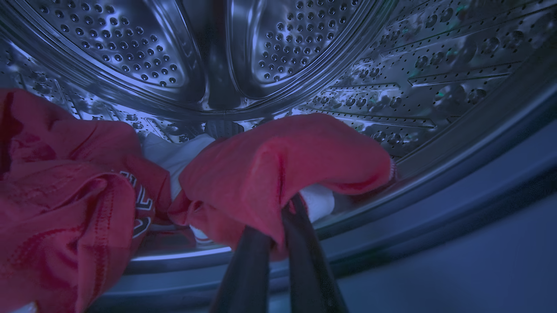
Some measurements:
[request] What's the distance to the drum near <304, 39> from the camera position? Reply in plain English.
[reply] It's 31.9 centimetres away.
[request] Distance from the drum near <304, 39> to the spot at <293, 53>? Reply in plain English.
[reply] It comes to 2.6 centimetres.
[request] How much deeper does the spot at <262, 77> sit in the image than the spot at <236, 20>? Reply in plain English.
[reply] 6.8 centimetres more distance.
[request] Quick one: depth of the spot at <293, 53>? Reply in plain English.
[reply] It's 33.4 centimetres away.
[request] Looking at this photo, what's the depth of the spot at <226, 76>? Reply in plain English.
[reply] About 33.7 centimetres.
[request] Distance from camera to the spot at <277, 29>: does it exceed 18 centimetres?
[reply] Yep
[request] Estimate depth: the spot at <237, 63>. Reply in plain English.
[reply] The spot at <237, 63> sits about 32.8 centimetres away.
